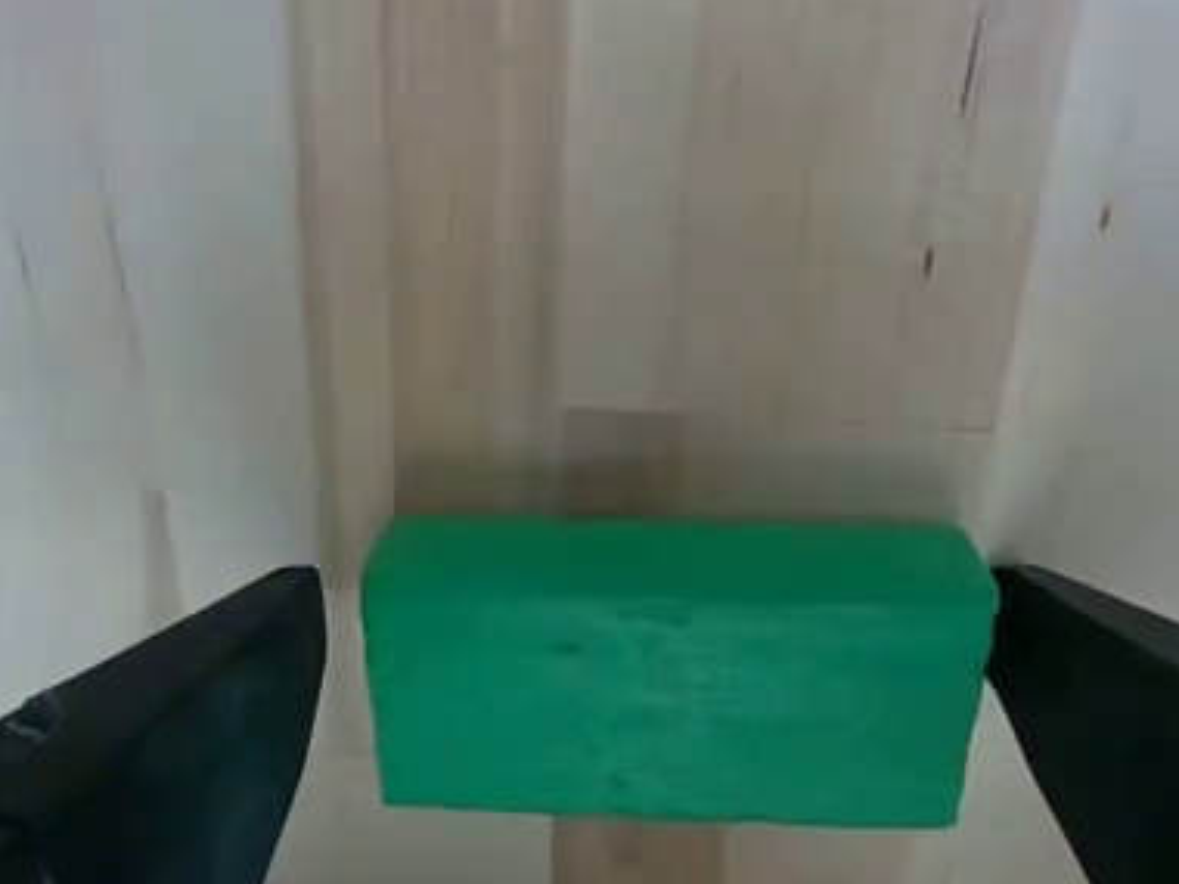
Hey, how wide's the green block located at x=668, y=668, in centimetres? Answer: 2.9
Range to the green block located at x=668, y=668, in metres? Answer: 0.093
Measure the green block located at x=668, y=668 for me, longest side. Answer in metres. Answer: 0.057
